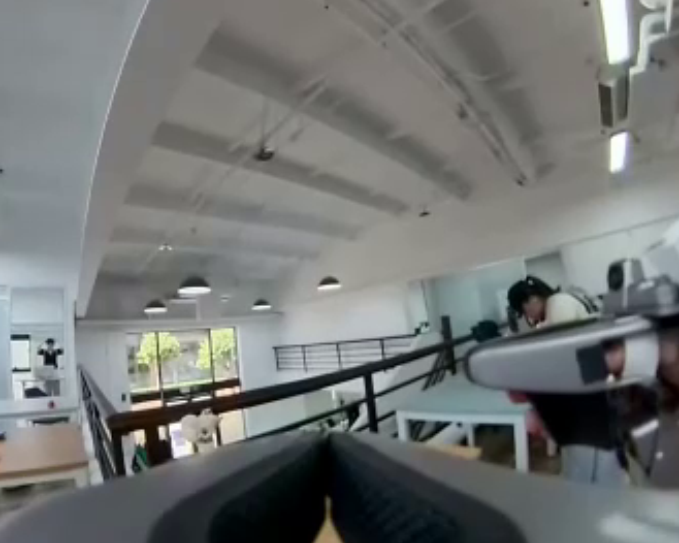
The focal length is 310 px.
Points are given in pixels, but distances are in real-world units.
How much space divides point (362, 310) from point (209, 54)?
20.562 feet

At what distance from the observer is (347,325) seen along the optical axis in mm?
7633

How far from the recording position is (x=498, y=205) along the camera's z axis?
596.9 cm

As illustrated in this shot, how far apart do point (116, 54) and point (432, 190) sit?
5751 millimetres

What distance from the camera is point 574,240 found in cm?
512.9

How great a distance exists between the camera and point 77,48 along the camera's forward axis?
179.1 cm

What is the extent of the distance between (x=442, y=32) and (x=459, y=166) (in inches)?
127.96

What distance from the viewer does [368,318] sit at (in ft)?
24.642

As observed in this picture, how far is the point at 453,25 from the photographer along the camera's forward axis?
211.4cm

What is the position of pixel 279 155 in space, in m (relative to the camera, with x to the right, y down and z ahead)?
(-0.859, -1.695, 4.351)

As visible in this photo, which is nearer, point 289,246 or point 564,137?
point 564,137

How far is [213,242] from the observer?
21.134 ft

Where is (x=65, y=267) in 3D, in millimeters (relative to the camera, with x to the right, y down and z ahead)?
(-4789, -100, 4343)

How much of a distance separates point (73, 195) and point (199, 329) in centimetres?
442.1

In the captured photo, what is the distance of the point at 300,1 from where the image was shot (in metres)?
1.957

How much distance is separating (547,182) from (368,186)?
3.498 metres

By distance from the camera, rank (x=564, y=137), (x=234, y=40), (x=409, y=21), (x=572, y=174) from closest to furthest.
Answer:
(x=409, y=21) < (x=234, y=40) < (x=564, y=137) < (x=572, y=174)

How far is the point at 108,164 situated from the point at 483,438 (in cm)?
395.6

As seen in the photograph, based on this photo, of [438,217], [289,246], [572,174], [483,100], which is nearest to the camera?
[483,100]

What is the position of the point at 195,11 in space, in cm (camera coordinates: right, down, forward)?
(-41.0, -76.8, 70.7)

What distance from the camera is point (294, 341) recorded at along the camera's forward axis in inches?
312.62

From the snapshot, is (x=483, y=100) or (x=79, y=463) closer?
(x=79, y=463)

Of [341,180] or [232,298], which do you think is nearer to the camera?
[341,180]
